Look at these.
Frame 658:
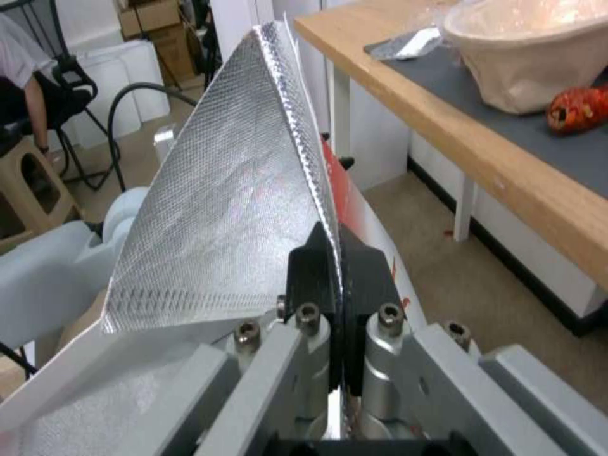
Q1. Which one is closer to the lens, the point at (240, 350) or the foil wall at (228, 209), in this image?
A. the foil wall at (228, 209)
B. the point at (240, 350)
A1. B

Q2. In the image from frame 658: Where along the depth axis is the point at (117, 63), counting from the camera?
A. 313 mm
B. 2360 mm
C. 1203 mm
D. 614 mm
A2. B

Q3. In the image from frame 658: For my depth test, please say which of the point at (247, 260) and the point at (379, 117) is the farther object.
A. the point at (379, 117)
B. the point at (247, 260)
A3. A

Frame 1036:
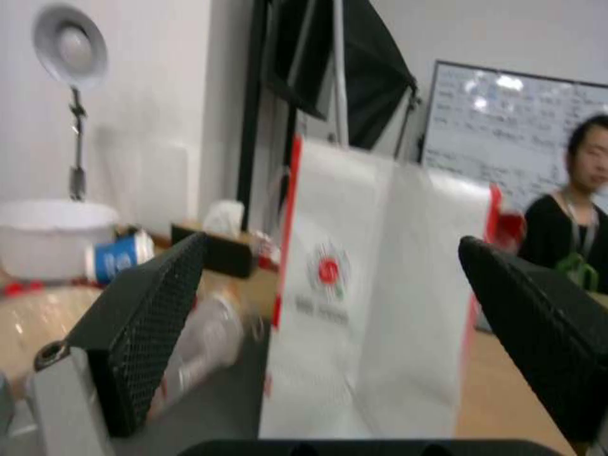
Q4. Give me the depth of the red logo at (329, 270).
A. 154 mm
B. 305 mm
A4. B

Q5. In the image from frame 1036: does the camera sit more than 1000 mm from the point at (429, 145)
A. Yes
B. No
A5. A

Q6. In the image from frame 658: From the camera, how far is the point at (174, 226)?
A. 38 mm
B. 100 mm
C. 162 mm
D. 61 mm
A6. C

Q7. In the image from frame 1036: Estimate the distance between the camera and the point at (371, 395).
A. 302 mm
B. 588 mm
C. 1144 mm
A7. A

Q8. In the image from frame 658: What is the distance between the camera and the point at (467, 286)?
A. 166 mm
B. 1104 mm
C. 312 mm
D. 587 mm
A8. B

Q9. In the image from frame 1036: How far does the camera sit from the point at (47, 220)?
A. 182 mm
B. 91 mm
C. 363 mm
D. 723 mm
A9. D

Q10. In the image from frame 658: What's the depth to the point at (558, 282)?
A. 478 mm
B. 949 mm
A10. B

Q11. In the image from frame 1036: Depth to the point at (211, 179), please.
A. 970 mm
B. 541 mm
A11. A

